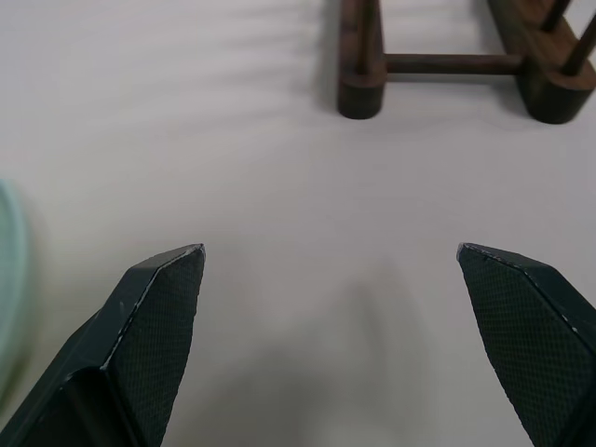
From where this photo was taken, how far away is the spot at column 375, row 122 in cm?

Around 17.5 centimeters

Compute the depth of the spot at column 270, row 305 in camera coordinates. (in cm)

Around 12.2 centimeters

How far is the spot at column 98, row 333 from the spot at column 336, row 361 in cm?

Around 7.6 centimeters

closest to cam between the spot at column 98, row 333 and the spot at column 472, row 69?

The spot at column 98, row 333

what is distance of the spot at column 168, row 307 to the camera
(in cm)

Around 7.7 centimeters

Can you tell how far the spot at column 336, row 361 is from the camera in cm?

Around 11.5 centimeters

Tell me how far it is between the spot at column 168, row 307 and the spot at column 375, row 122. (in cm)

Around 13.5 centimeters

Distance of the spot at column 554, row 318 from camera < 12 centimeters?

Yes

